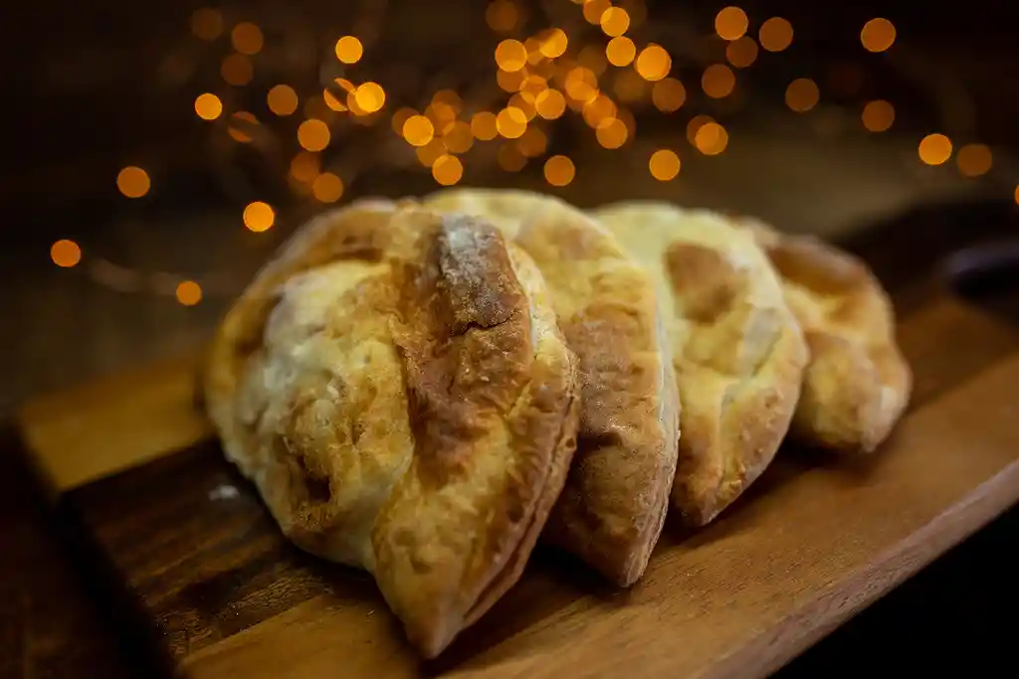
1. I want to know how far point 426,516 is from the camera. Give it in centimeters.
41.1
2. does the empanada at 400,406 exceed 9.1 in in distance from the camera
yes
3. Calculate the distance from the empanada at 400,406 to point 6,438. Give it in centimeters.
17.3
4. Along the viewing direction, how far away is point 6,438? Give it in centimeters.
53.3
